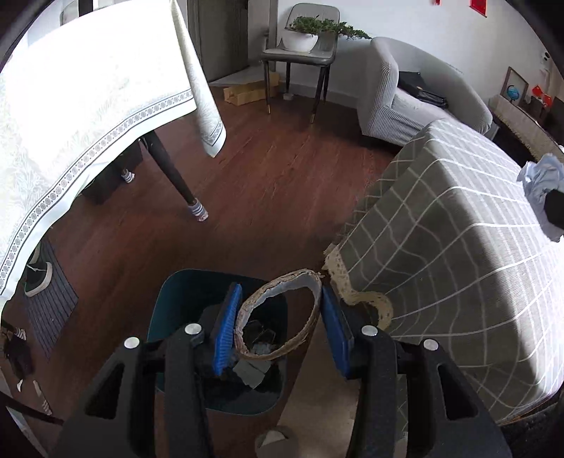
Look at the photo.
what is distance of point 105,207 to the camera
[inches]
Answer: 30.9
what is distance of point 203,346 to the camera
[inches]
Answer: 2.7
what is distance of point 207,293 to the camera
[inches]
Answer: 16.5
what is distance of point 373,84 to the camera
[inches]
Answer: 30.9
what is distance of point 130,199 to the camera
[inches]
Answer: 32.0
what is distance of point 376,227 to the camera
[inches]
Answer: 9.7
